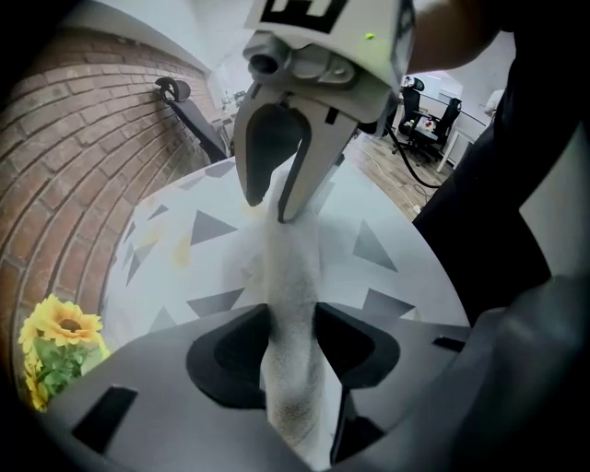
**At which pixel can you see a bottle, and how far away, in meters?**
No bottle in view, so I can't say.

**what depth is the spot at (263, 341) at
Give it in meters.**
0.067 m

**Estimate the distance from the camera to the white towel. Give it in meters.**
0.098 m

